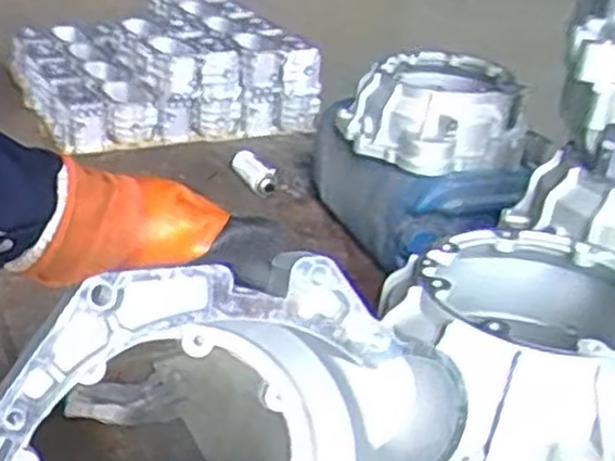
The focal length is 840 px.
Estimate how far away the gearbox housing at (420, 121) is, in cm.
144.9
